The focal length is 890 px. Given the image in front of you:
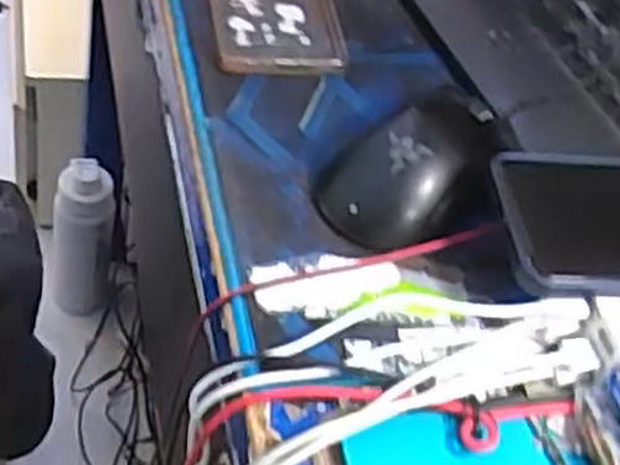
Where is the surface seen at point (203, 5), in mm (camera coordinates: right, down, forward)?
(-66, -141, 546)

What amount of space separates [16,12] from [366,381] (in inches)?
63.71

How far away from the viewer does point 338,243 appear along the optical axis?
0.43 meters

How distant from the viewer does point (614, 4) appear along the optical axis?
584 mm

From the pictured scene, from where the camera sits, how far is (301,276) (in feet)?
1.36

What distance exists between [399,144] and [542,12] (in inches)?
7.64

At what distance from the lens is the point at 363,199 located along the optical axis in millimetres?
439

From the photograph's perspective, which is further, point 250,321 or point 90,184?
point 90,184

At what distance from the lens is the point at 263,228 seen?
43.9 cm

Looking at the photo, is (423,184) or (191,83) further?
(191,83)

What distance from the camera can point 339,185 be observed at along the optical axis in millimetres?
446

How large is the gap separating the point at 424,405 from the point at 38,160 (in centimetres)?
105.6

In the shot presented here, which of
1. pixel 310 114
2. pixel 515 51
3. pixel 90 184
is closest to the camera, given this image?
pixel 310 114

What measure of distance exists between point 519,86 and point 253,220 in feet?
0.63

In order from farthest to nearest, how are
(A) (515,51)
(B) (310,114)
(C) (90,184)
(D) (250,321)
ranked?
(C) (90,184) > (A) (515,51) > (B) (310,114) > (D) (250,321)

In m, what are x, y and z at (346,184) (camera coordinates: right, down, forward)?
(0.018, -0.024, 0.444)

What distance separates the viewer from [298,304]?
0.41 meters

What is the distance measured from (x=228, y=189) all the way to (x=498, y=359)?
157 millimetres

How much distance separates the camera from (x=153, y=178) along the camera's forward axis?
124.6 cm

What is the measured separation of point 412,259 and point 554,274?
7.1cm

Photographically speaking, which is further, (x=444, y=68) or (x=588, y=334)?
(x=444, y=68)

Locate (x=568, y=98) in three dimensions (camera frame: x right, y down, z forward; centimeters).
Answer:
(15.1, -7.9, 51.9)

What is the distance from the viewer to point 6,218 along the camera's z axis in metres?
0.71
